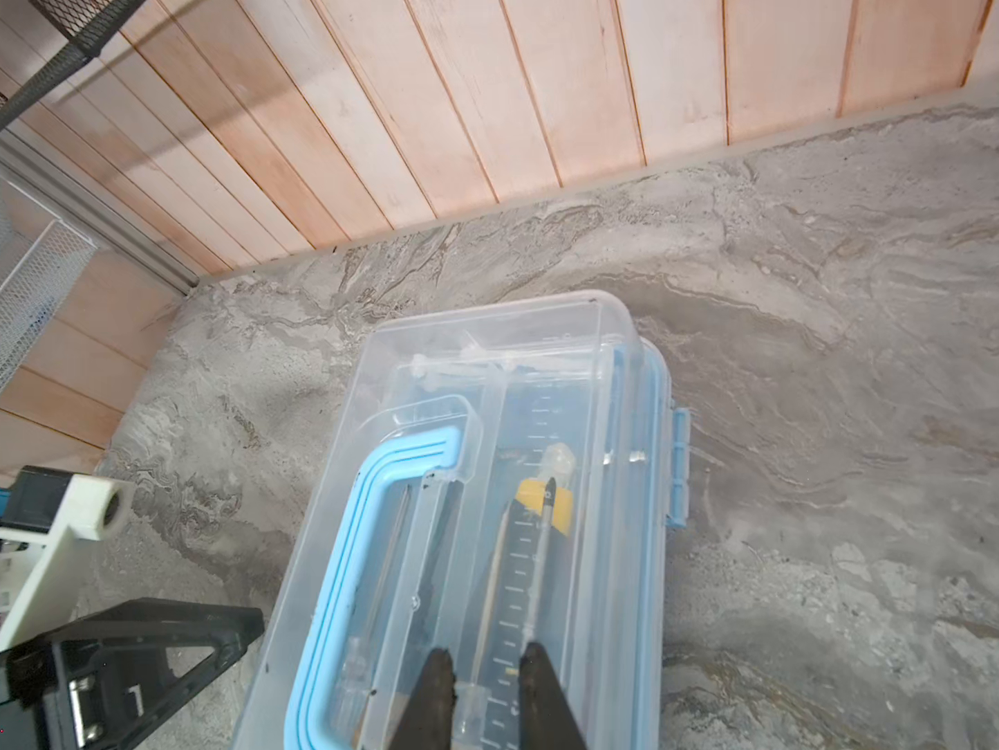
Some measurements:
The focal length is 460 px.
Relative to the end effector, the blue handle seen at (341, 575) falls on the left.
Depth-wise, along the approach, the blue handle seen at (341, 575) lies in front of the fingers by 3 inches.
